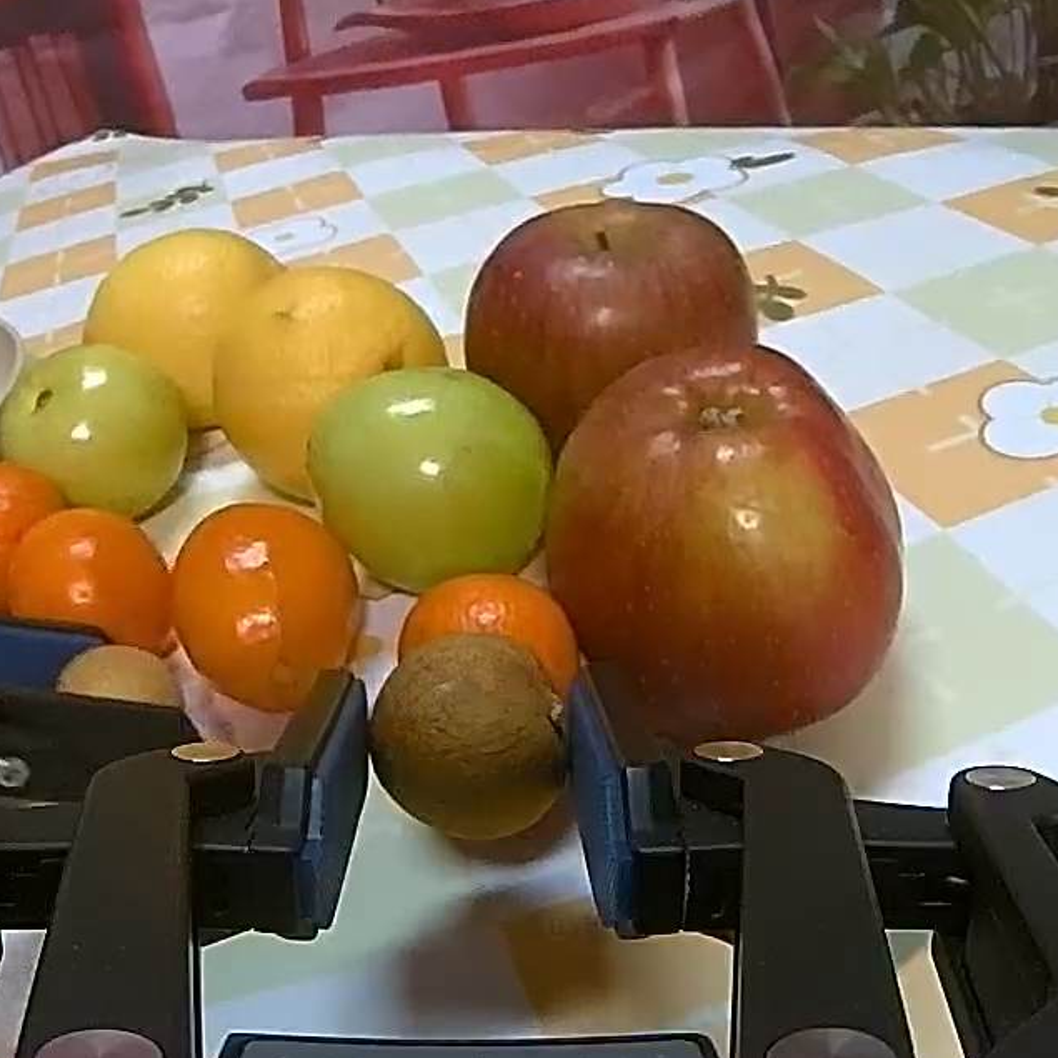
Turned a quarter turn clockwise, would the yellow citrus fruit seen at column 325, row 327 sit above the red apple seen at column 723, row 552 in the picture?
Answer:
yes
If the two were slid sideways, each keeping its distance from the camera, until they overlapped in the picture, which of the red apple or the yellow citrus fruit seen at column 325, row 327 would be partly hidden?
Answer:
the yellow citrus fruit
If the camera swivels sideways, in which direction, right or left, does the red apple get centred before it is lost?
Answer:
right
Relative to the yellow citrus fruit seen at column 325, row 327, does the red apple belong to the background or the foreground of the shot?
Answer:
the foreground
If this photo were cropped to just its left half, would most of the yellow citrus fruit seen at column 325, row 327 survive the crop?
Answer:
yes
